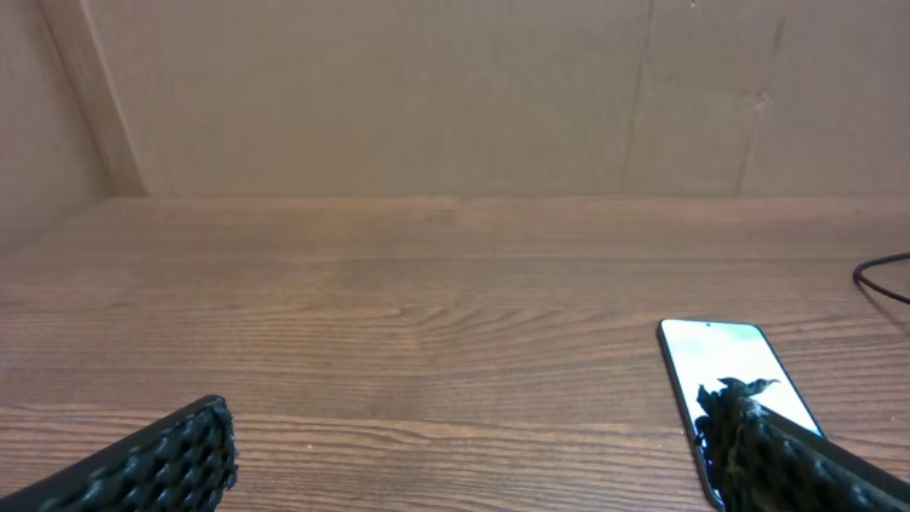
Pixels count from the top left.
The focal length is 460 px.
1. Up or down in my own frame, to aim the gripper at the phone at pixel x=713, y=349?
Shift down.
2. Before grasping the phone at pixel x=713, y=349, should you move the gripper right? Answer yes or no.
Yes
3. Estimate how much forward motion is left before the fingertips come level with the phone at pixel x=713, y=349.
20.3cm along the approach axis.
